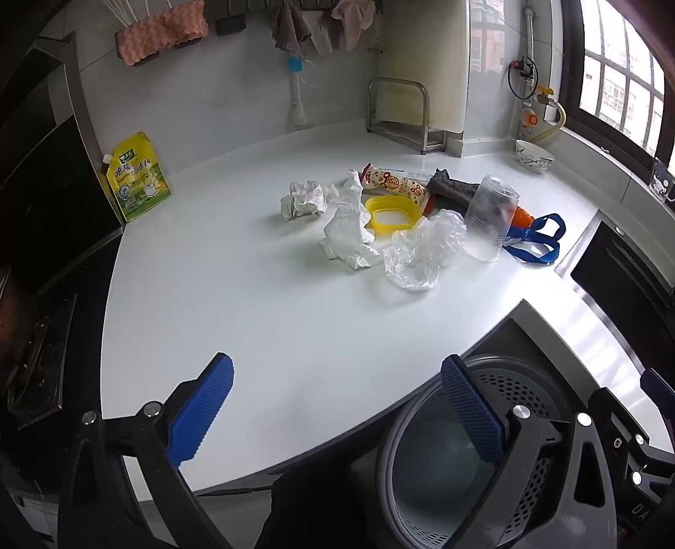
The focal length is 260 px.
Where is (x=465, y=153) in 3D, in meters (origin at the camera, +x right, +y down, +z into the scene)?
(0.302, -0.308, 0.502)

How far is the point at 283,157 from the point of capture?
20.89 inches

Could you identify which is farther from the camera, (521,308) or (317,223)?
(317,223)

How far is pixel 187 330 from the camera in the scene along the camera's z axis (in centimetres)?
24.2

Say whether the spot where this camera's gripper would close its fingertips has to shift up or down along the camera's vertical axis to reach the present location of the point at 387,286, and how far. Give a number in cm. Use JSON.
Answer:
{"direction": "up", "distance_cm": 3.2}

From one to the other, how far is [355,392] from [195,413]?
14.5 centimetres

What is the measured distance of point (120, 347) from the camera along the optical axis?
226 millimetres

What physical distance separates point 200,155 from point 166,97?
17.1 centimetres

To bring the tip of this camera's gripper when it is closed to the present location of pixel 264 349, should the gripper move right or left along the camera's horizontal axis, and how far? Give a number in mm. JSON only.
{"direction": "left", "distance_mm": 67}

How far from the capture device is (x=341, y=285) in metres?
0.27

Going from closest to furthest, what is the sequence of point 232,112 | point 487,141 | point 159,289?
1. point 159,289
2. point 232,112
3. point 487,141

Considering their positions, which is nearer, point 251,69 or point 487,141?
point 251,69

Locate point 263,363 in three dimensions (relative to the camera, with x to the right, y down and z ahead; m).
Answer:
(-0.066, 0.071, 0.216)

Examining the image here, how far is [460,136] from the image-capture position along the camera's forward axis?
486 millimetres

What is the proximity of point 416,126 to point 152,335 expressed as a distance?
2.230ft

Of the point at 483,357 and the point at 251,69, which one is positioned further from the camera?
the point at 251,69

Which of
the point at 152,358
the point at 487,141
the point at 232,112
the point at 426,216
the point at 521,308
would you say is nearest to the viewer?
the point at 152,358

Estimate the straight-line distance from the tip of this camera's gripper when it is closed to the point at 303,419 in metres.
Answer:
0.09

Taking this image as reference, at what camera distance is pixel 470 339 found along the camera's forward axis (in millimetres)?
218

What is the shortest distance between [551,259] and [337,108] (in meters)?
0.59

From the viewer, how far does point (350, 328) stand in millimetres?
236

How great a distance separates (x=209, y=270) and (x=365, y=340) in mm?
211

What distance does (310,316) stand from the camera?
247mm

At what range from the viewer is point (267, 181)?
0.45 m

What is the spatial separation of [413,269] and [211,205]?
36.2cm

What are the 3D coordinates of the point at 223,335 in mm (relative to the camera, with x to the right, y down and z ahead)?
(-113, 52, 237)

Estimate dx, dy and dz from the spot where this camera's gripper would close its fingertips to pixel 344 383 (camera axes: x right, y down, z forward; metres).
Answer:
(0.006, 0.047, 0.071)
